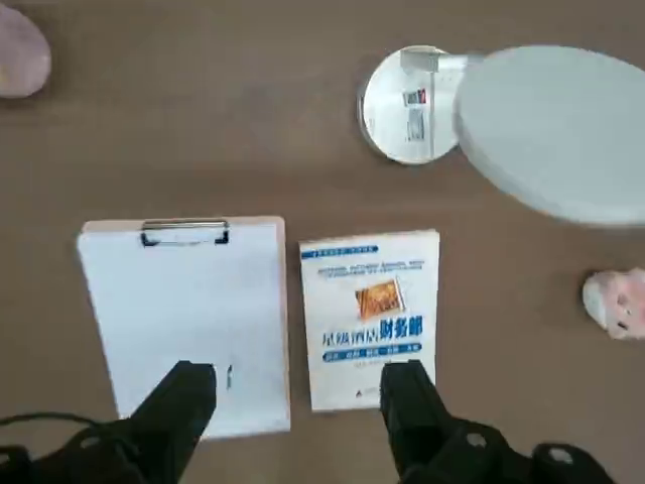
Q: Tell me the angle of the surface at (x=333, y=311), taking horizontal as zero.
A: 2°.
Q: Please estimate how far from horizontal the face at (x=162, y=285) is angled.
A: 1°.
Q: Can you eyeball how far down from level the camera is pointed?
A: 71°.
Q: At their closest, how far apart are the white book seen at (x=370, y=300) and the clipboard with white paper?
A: 0.019m.
